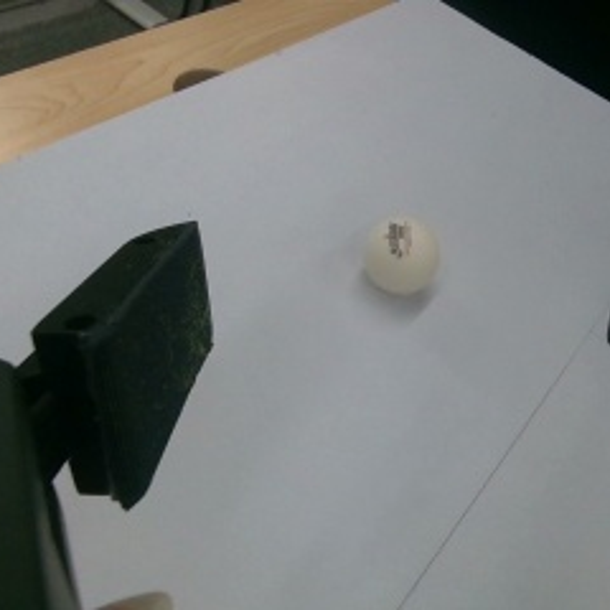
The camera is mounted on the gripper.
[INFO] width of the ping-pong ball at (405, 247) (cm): 3.7
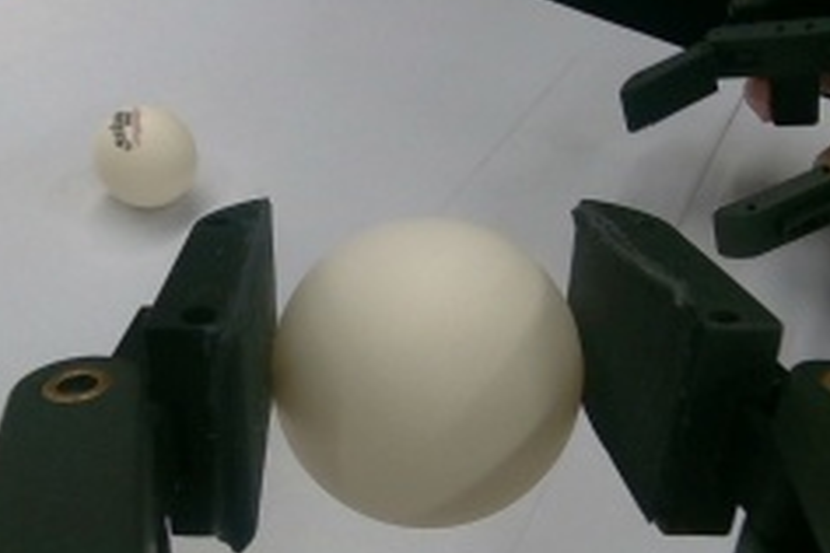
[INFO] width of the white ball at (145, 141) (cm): 3.6
